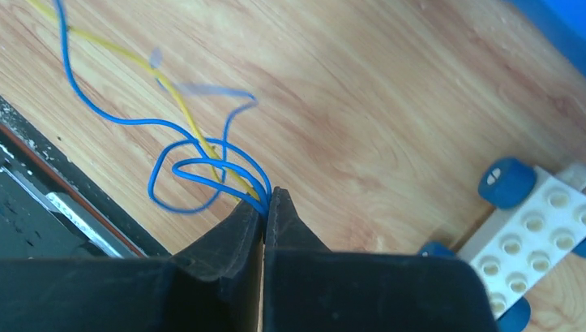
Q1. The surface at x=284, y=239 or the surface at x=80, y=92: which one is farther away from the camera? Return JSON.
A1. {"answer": "surface at x=80, y=92"}

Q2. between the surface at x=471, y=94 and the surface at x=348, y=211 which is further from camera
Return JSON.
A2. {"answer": "surface at x=348, y=211"}

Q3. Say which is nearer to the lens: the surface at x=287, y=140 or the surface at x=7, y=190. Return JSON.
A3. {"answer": "surface at x=287, y=140"}

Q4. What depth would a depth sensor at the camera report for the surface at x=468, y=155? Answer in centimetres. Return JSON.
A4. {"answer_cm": 20.7}

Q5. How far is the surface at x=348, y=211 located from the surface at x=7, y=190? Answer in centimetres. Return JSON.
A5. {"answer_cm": 31.0}

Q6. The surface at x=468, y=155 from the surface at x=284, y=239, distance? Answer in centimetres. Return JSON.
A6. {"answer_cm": 15.9}

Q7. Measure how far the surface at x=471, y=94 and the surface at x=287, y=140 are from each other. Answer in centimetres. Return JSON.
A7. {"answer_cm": 11.2}

